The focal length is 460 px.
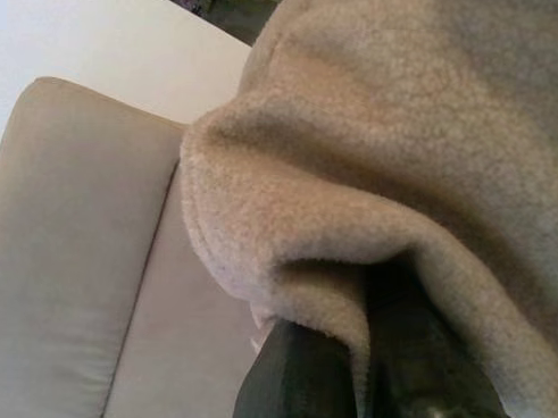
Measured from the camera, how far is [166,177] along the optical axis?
0.665 m

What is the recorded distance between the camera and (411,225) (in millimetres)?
66

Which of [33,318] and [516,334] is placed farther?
[33,318]

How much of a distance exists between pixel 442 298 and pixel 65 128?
637 millimetres

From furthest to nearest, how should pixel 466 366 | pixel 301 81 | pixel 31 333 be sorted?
pixel 31 333 → pixel 301 81 → pixel 466 366

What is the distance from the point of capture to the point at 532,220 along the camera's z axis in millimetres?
69

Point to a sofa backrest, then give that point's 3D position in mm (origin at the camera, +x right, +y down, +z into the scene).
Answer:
[59, 298], at (-288, 118, 607)

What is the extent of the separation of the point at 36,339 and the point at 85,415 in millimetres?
127

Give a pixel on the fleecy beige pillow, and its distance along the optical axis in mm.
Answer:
[480, 161], 70 mm

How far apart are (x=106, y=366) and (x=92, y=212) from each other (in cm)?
21.3

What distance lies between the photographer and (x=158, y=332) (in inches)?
25.83

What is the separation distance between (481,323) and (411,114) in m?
0.034

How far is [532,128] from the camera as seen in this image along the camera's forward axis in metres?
0.070

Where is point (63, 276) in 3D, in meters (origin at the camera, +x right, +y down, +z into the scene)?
(-0.283, 0.089, 0.608)

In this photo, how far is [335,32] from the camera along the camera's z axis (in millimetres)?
85

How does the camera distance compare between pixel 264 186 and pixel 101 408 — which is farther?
pixel 101 408

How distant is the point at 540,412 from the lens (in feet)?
0.220

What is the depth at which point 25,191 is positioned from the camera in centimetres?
59.9

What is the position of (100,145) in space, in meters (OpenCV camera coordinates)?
(-0.238, -0.083, 0.625)
